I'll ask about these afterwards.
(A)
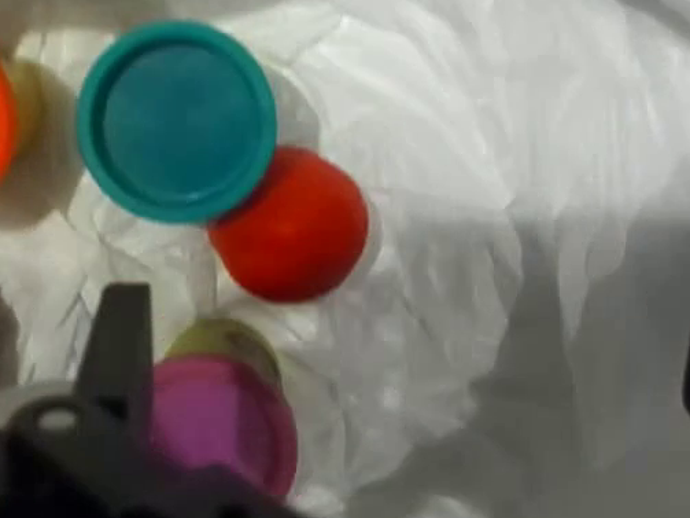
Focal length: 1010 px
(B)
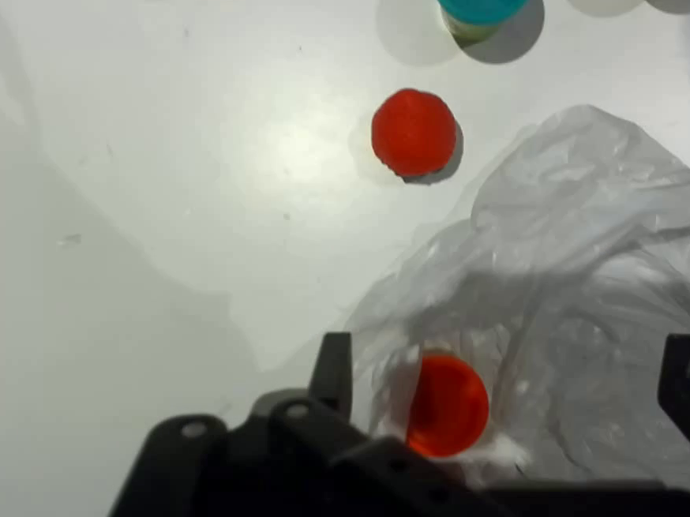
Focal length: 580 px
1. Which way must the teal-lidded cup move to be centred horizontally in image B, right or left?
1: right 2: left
2
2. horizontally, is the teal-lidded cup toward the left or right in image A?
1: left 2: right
1
